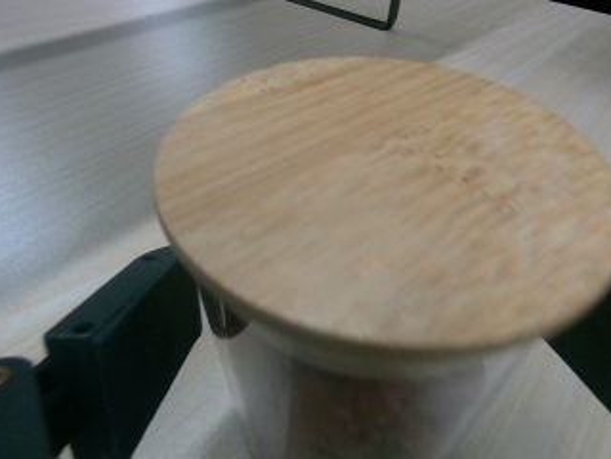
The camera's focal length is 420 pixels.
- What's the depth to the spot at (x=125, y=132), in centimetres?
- 31.2 cm
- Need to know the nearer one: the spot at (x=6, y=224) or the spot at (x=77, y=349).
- the spot at (x=77, y=349)
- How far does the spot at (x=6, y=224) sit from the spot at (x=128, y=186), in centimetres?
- 6.6 cm
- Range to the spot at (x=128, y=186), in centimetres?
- 26.7 cm
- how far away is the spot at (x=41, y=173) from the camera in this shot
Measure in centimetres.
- 27.8 cm
